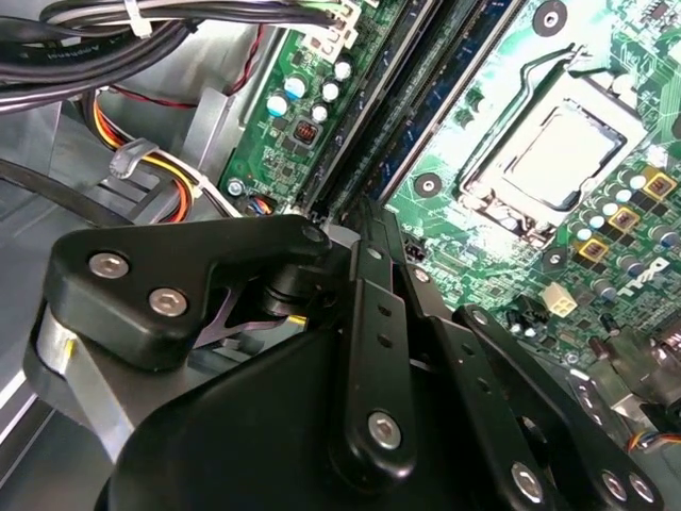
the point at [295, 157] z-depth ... 18.2cm
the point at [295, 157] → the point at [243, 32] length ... 5.3cm
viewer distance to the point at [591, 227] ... 18.9cm
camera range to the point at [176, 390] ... 7.0cm
